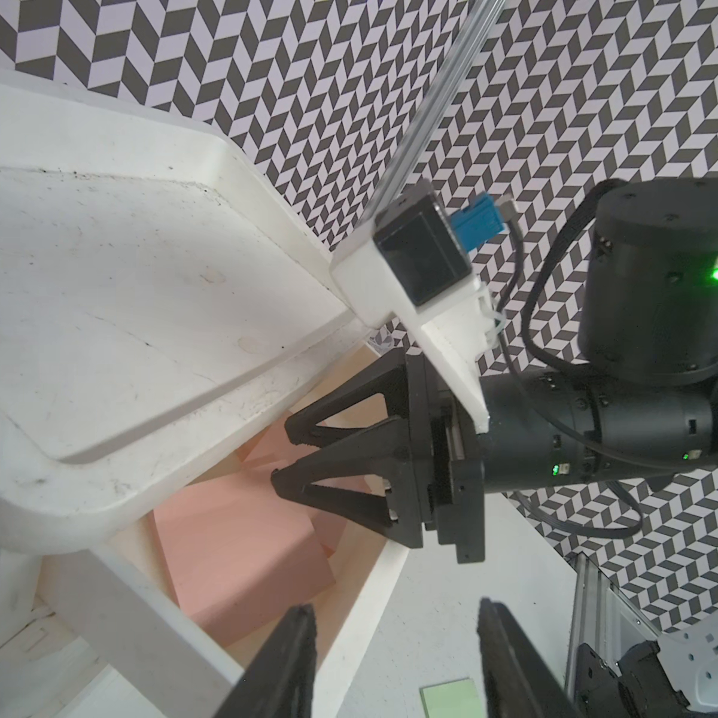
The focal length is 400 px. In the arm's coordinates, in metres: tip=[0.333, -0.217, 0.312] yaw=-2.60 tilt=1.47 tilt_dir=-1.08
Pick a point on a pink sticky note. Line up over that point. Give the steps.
Pink sticky note: at (244, 557)
Spot straight below the gripper: (284, 709)
Gap right in the picture ~ -0.011 m
Gap up in the picture ~ 0.091 m
Picture right, in the arm's axes = (cos(yaw), sin(yaw)) = (cos(-2.60), sin(-2.60)) = (-0.857, -0.516)
Picture up, in the arm's axes = (-sin(yaw), cos(yaw)) = (0.516, -0.857)
Move = gap right * picture right + gap up * picture up = -0.011 * (-0.857, -0.516) + 0.091 * (0.516, -0.857) = (0.056, -0.072) m
Target = tip + move = (0.333, -0.217) + (0.056, -0.072) = (0.389, -0.289) m
Length of the move = sqrt(0.056**2 + (-0.072)**2) = 0.091 m
Already lined up (within 0.02 m)? 0.091 >= 0.02, so no
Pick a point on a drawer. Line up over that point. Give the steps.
Drawer: at (104, 587)
Spot straight below the gripper: (284, 709)
Gap right in the picture ~ -0.064 m
Gap up in the picture ~ 0.030 m
Picture right, in the arm's axes = (cos(yaw), sin(yaw)) = (cos(-2.60), sin(-2.60)) = (-0.857, -0.516)
Picture up, in the arm's axes = (-sin(yaw), cos(yaw)) = (0.516, -0.857)
Move = gap right * picture right + gap up * picture up = -0.064 * (-0.857, -0.516) + 0.030 * (0.516, -0.857) = (0.070, 0.007) m
Target = tip + move = (0.333, -0.217) + (0.070, 0.007) = (0.403, -0.210) m
Length of the move = sqrt(0.070**2 + 0.007**2) = 0.070 m
Already lined up (within 0.02 m)? 0.070 >= 0.02, so no
